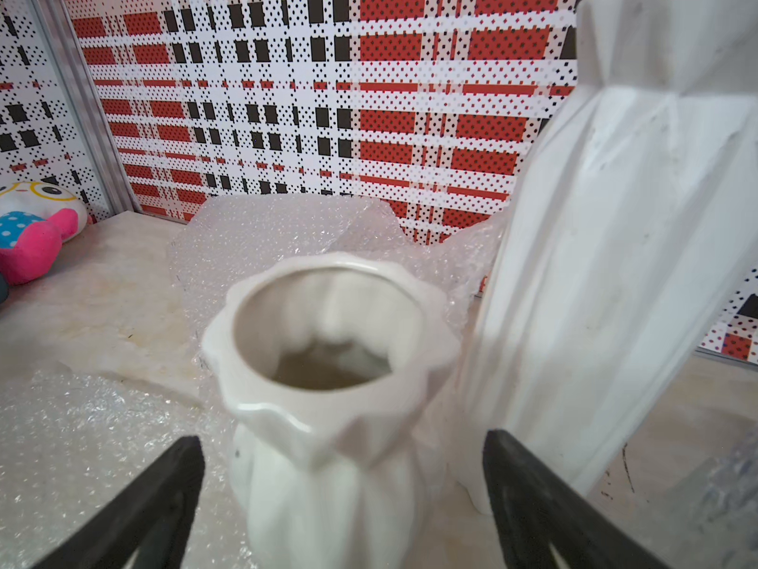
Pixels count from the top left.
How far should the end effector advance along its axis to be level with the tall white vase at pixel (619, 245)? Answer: about 0.040 m
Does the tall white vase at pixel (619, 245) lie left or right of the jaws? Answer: right
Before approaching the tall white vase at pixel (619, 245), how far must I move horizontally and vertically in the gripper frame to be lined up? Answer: 0.095 m right, 0.049 m up
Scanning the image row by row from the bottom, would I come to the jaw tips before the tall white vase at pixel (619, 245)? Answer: yes
